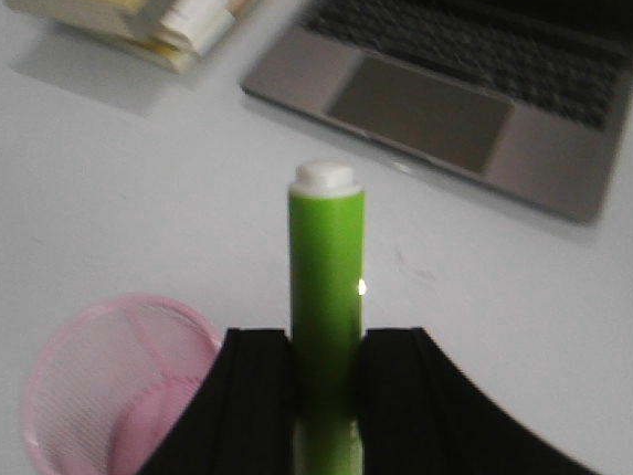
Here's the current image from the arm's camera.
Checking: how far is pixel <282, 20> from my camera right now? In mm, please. 532 mm
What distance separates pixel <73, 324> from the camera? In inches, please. 9.7 in
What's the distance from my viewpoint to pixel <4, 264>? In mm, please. 390 mm
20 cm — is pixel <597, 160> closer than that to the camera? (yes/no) No
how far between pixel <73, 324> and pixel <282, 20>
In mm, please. 387 mm
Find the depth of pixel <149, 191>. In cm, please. 42.4 cm
